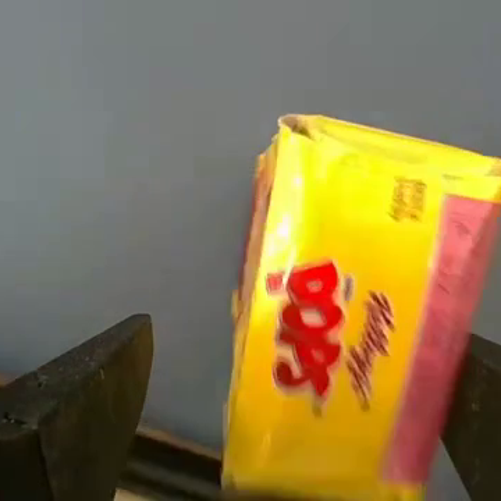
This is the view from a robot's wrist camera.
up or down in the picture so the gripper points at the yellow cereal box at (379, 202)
Up
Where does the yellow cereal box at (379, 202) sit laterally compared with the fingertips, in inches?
Right 0.5 inches
